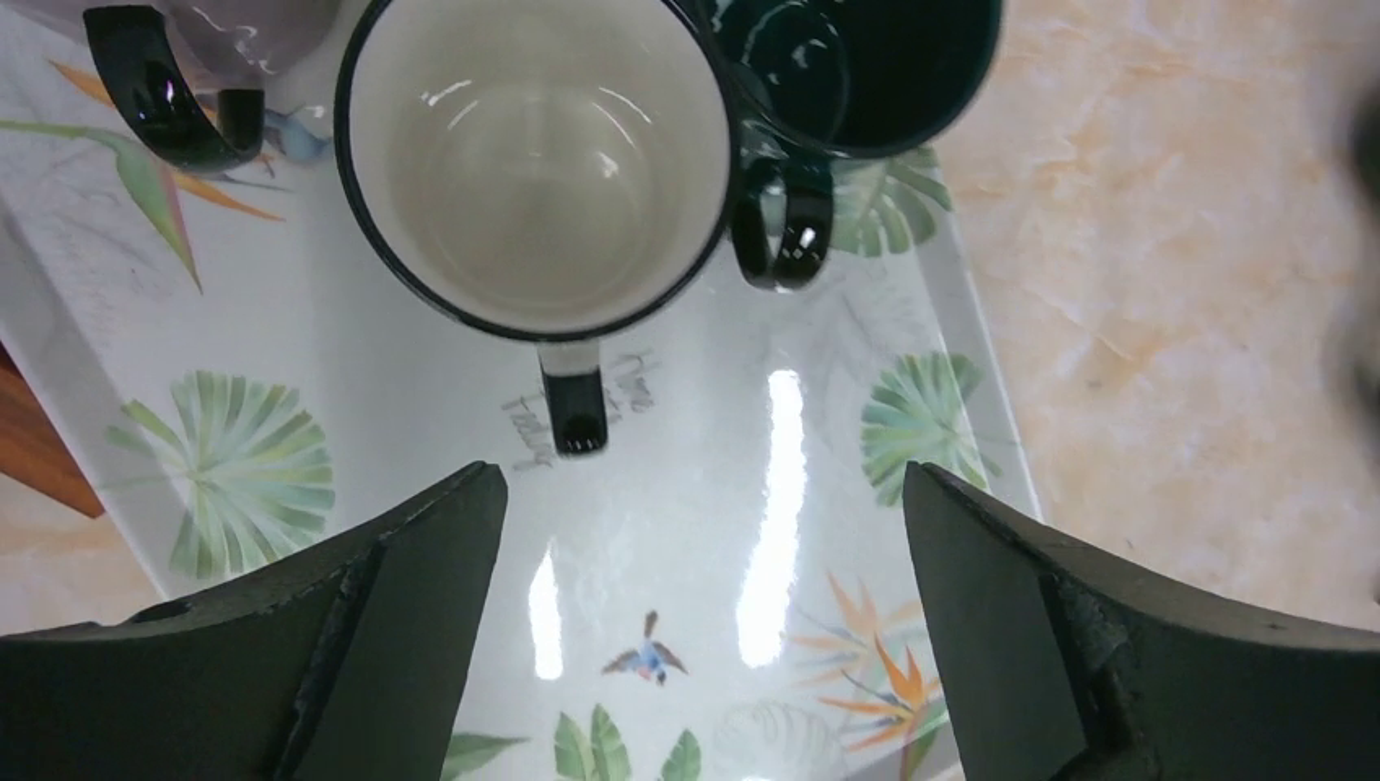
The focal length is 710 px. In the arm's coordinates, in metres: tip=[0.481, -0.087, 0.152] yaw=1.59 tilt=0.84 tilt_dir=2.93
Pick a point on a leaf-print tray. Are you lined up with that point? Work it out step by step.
Leaf-print tray: pixel (266, 394)
Where the gripper would land, going straight down: (624, 423)
Offset right in the picture ≈ -0.122 m
Offset up in the picture ≈ 0.013 m
Picture right, in the arm's axes = (cos(yaw), sin(yaw)) = (cos(1.59), sin(1.59)) = (-0.019, 1.000)
Picture up, in the arm's axes = (-sin(yaw), cos(yaw)) = (-1.000, -0.019)
Move = offset right × picture right + offset up × picture up = -0.122 × (-0.019, 1.000) + 0.013 × (-1.000, -0.019) = (-0.011, -0.122) m
Target = tip + move = (0.481, -0.087) + (-0.011, -0.122) = (0.470, -0.209) m
Distance to move = √((-0.011)² + (-0.122)²) = 0.122 m
Lined up (within 0.02 m)? 0.122 ≥ 0.02, so no
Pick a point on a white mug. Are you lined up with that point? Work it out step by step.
White mug: pixel (539, 129)
Where the gripper would land, going straight down: (624, 423)
Offset right in the picture ≈ -0.030 m
Offset up in the picture ≈ 0.105 m
Picture right, in the arm's axes = (cos(yaw), sin(yaw)) = (cos(1.59), sin(1.59)) = (-0.019, 1.000)
Picture up, in the arm's axes = (-sin(yaw), cos(yaw)) = (-1.000, -0.019)
Move = offset right × picture right + offset up × picture up = -0.030 × (-0.019, 1.000) + 0.105 × (-1.000, -0.019) = (-0.104, -0.032) m
Target = tip + move = (0.481, -0.087) + (-0.104, -0.032) = (0.377, -0.119) m
Distance to move = √((-0.104)² + (-0.032)²) = 0.109 m
Lined up (within 0.02 m)? 0.109 ≥ 0.02, so no
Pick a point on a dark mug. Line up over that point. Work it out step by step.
Dark mug: pixel (855, 72)
Where the gripper would land, going straight down: (624, 423)
Offset right in the picture ≈ 0.084 m
Offset up in the picture ≈ 0.130 m
Picture right, in the arm's axes = (cos(yaw), sin(yaw)) = (cos(1.59), sin(1.59)) = (-0.019, 1.000)
Picture up, in the arm's axes = (-sin(yaw), cos(yaw)) = (-1.000, -0.019)
Move = offset right × picture right + offset up × picture up = 0.084 × (-0.019, 1.000) + 0.130 × (-1.000, -0.019) = (-0.132, 0.082) m
Target = tip + move = (0.481, -0.087) + (-0.132, 0.082) = (0.349, -0.005) m
Distance to move = √((-0.132)² + 0.082²) = 0.155 m
Lined up before the move (within 0.02 m)? 0.155 ≥ 0.02, so no
